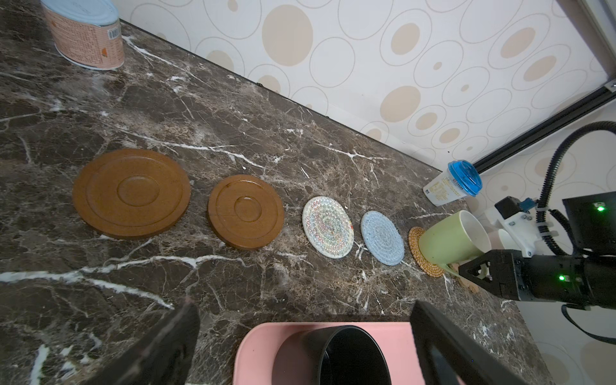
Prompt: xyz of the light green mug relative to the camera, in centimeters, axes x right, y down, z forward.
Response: [27.4, 8.1, 40.7]

